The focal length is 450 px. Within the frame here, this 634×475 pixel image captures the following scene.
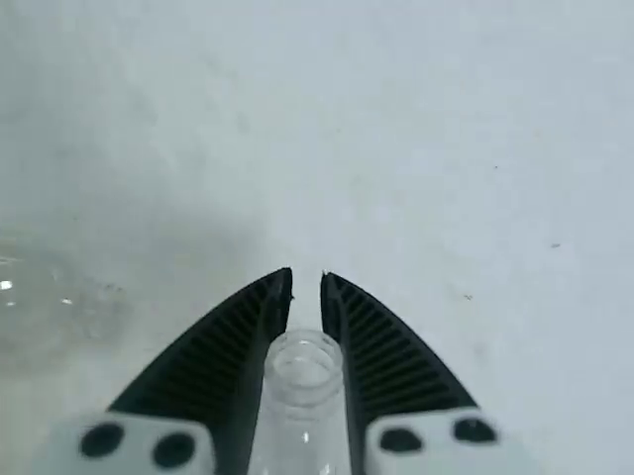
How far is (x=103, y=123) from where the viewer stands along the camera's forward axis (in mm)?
172

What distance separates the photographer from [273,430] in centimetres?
18.0

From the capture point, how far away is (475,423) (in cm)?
7.9

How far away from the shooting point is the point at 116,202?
17.3cm

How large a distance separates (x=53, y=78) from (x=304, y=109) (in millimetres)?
95

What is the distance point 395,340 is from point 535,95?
12.3cm

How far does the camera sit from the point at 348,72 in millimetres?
171

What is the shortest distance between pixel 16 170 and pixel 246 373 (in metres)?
0.138

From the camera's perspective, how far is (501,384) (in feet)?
0.590

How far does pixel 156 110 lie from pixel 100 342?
93 millimetres

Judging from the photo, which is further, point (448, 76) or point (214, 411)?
point (448, 76)

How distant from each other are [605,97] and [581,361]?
0.105 meters

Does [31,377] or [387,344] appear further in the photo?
[31,377]

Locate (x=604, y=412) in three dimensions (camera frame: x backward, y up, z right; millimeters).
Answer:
(-182, -71, 114)

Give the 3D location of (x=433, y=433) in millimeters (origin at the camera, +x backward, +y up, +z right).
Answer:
(-75, -33, 18)

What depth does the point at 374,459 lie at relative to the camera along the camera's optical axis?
0.233ft

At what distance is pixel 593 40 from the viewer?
17.3cm

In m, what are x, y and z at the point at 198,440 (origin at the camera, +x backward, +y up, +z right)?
(-0.073, -0.033, -0.021)

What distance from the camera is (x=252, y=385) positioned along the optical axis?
100mm

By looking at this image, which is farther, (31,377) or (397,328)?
(31,377)

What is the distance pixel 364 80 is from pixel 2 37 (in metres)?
0.141
